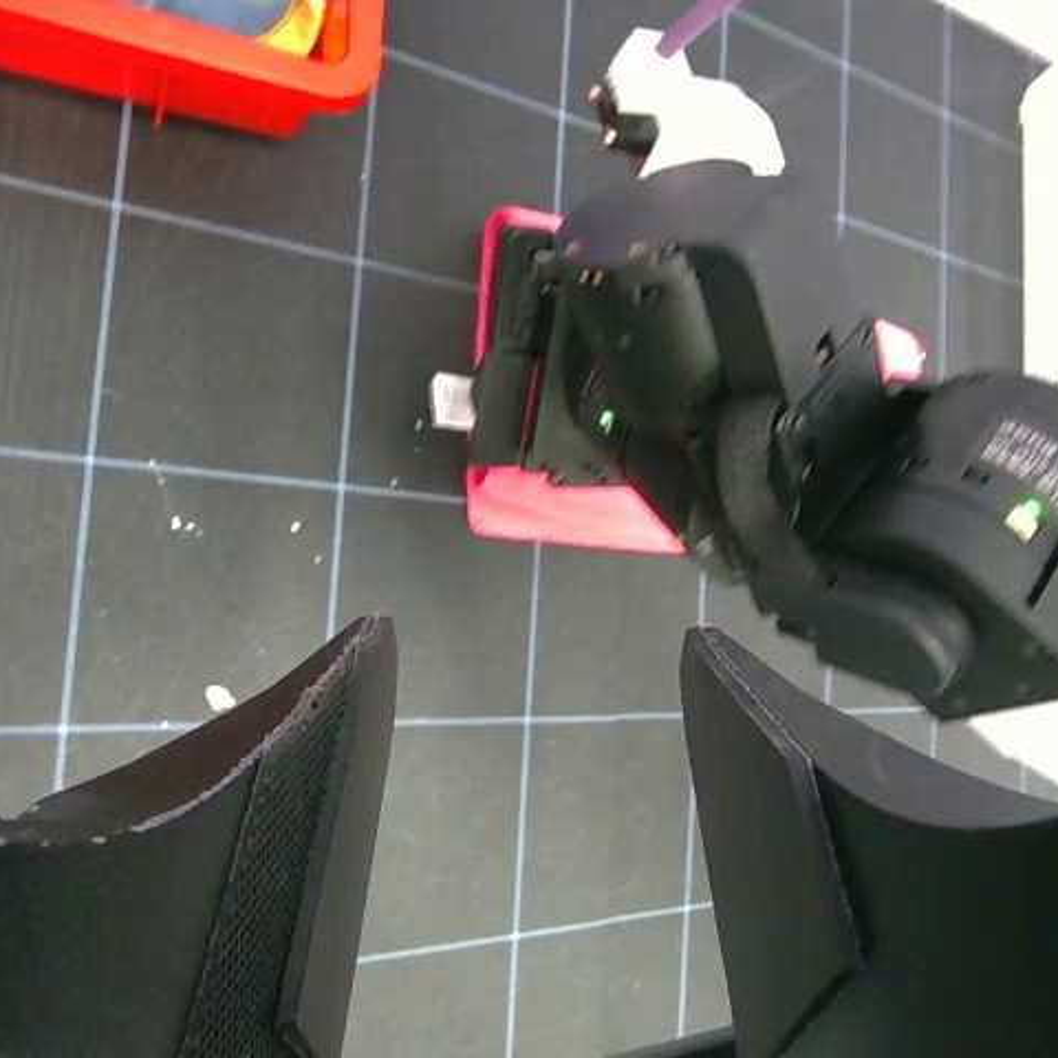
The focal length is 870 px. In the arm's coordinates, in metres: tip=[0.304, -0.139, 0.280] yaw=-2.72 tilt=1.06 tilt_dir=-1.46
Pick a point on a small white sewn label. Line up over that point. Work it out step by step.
Small white sewn label: at (450, 391)
Going straight down, the gripper lands at: (246, 629)
Offset right in the image ≈ 0.087 m
Offset up in the image ≈ 0.114 m
Image right, in the arm's axes = (cos(yaw), sin(yaw)) = (cos(-2.72), sin(-2.72)) = (-0.912, -0.409)
Image up, in the arm's axes = (-sin(yaw), cos(yaw)) = (0.409, -0.912)
Move = offset right × image right + offset up × image up = 0.087 × (-0.912, -0.409) + 0.114 × (0.409, -0.912) = (-0.033, -0.140) m
New position = tip + move = (0.304, -0.139) + (-0.033, -0.140) = (0.271, -0.279) m
Distance to move = √((-0.033)² + (-0.140)²) = 0.144 m
Lined up before the move (within 0.02 m)? 0.144 ≥ 0.02, so no
